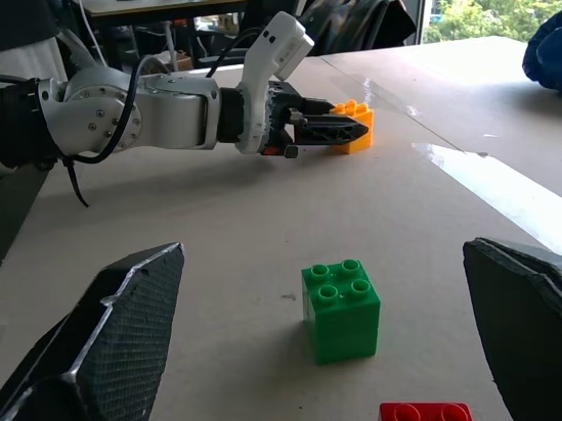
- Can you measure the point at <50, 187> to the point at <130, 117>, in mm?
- about 127 mm
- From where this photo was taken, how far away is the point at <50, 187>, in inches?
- about 14.7 in
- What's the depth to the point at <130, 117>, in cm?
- about 31.0 cm
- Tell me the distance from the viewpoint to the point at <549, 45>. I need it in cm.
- about 48.2 cm
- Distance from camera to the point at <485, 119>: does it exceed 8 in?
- yes
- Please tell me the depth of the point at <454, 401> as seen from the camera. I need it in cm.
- about 17.7 cm
